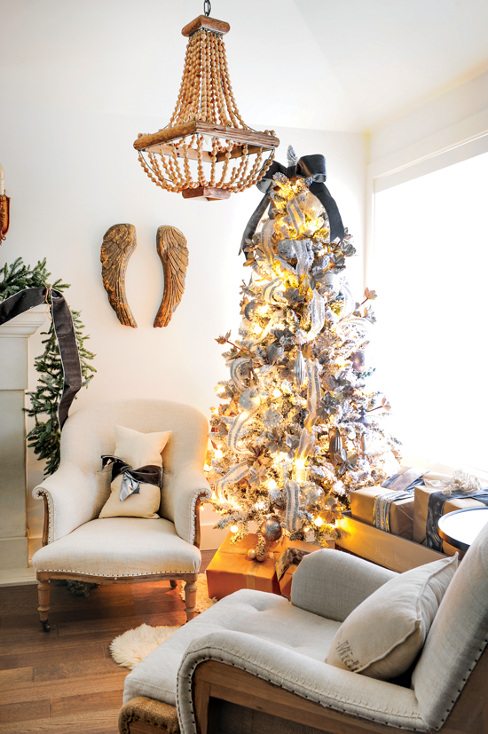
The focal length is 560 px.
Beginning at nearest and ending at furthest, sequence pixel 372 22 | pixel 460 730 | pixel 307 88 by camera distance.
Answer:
pixel 460 730, pixel 372 22, pixel 307 88

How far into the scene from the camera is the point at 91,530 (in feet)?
8.70

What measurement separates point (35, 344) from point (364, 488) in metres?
2.03

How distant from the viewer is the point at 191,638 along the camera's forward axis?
1598 mm

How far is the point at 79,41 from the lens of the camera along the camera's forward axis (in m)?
3.00

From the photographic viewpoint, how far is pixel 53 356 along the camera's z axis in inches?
120

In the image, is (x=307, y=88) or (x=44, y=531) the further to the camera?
(x=307, y=88)

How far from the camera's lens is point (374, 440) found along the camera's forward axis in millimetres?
2814

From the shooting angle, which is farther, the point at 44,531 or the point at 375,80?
the point at 375,80

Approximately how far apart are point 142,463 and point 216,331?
1.10 m

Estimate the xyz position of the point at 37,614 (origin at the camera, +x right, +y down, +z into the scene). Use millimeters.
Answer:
(-1006, 1207, 2734)

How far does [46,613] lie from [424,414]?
2.29 meters

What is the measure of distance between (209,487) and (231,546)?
1.40ft

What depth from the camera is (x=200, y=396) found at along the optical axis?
3662mm

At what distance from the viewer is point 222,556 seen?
112 inches

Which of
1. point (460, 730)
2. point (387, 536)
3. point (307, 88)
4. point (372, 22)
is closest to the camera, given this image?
point (460, 730)

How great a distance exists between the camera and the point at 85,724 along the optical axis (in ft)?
6.39

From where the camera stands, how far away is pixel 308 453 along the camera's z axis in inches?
107

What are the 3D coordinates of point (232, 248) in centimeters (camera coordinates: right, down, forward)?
(-7, -77, 365)

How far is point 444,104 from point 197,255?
1.66 meters

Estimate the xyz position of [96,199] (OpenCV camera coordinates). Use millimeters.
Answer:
(-890, -1010, 3377)

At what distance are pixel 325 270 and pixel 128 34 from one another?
1686 mm

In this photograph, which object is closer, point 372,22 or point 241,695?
point 241,695
